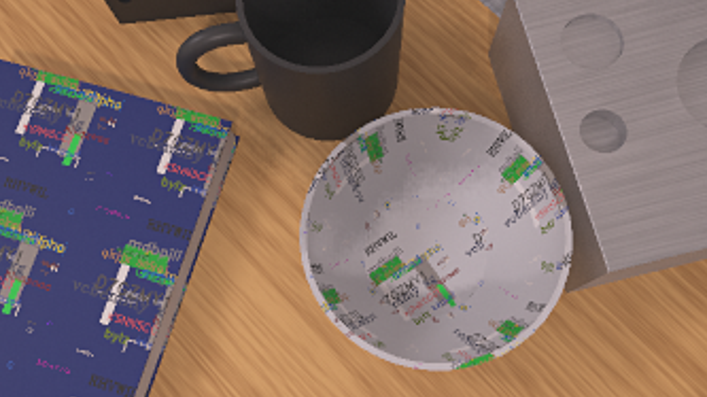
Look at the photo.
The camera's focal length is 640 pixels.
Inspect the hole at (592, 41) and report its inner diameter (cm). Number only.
2.8
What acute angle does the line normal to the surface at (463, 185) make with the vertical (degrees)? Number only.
53
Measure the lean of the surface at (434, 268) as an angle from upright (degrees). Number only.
90
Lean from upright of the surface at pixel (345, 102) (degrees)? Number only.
0
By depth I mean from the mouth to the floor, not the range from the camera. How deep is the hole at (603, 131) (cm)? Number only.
0.9
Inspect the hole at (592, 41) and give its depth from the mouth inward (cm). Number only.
0.3
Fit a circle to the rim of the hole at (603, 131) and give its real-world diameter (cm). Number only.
2.0
